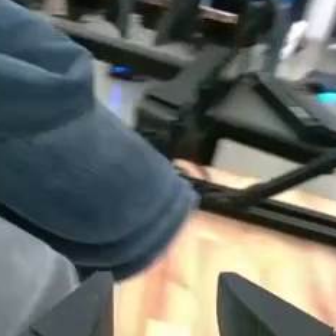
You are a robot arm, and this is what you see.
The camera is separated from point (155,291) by 547 mm.
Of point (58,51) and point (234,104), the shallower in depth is point (58,51).
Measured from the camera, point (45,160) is 268 mm away.
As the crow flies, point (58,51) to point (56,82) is 54 mm.
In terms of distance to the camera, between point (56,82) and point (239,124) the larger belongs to point (239,124).
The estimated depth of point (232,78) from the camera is 1139 mm.
